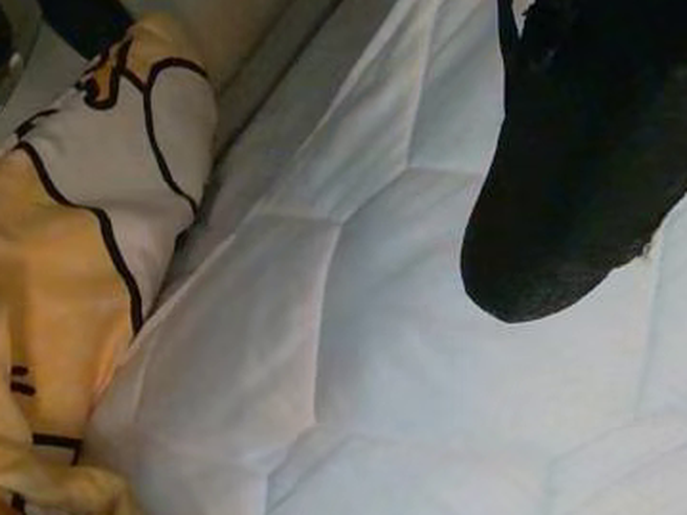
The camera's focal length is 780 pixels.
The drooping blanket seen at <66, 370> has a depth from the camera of 38.5 cm.
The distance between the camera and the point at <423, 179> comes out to 28.5 cm.
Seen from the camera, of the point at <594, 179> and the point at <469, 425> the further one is the point at <469, 425>.
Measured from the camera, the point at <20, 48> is 51.2 cm away.
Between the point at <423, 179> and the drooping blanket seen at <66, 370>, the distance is 21.3 cm.
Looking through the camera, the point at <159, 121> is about 46.0 cm away.
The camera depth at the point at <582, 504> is 30.1 cm.
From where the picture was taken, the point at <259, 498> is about 31.9 cm away.
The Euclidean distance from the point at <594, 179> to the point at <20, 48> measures 51.5 cm.
